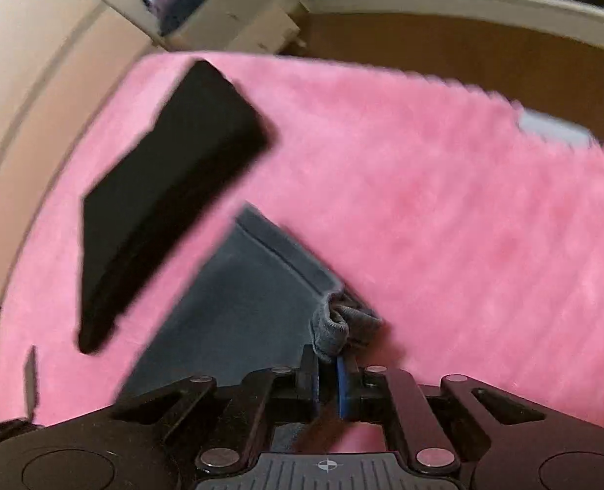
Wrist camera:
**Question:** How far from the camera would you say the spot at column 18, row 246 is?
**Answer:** 1333 millimeters

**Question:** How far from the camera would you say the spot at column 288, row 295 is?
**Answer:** 154 millimeters

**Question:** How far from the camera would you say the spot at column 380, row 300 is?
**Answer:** 152 millimeters

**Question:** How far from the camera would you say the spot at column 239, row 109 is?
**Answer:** 303 millimeters

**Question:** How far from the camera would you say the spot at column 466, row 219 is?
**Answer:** 144 millimeters

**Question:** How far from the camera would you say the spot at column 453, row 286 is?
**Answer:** 135 millimeters

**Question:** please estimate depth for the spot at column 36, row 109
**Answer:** 1175 millimeters

